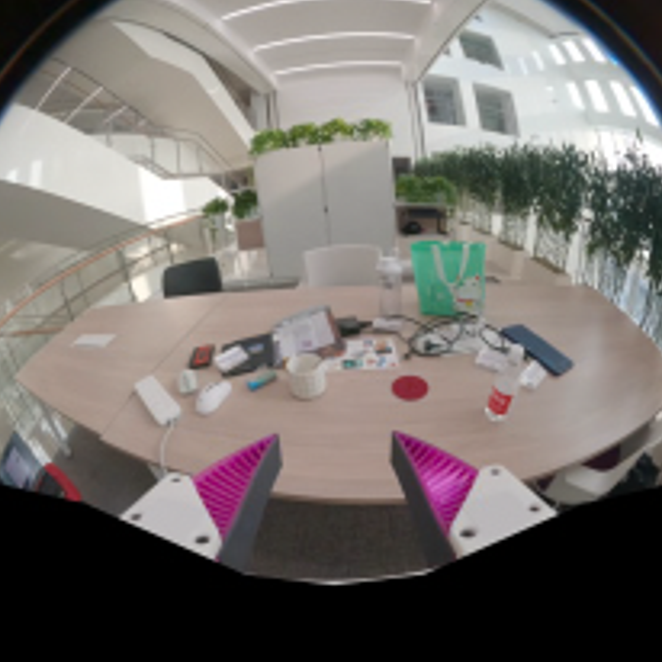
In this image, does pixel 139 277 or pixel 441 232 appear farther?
pixel 139 277

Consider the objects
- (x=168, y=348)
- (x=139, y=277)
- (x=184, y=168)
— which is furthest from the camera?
(x=184, y=168)

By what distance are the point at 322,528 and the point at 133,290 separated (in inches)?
156.92

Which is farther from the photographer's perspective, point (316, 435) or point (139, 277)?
point (139, 277)

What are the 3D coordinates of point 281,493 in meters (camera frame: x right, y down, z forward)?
(-0.091, 0.292, 0.439)

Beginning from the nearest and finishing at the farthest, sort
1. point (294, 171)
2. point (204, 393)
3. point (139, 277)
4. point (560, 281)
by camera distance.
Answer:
1. point (204, 393)
2. point (560, 281)
3. point (294, 171)
4. point (139, 277)

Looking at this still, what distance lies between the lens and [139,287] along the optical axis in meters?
3.51

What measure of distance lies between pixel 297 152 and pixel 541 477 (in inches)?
130.34

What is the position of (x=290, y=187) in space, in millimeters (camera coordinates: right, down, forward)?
(-460, -1612, 2860)

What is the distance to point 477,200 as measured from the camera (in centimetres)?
358.5

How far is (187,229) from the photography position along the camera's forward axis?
4557mm

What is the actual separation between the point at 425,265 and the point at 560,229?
263.1cm

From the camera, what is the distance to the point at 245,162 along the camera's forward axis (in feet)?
18.95

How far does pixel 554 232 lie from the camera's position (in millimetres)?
2245

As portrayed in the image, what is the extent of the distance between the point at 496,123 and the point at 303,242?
5832mm

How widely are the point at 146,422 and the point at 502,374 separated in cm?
85.4

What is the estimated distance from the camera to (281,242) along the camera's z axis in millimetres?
3199

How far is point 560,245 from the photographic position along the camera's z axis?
7.300 feet

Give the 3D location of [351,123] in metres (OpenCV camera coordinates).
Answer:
(0.225, -2.356, 2.539)

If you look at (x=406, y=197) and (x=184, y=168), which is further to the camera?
(x=184, y=168)

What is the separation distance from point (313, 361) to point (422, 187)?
277.1 centimetres

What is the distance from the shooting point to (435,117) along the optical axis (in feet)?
16.02

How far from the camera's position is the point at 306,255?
1348mm
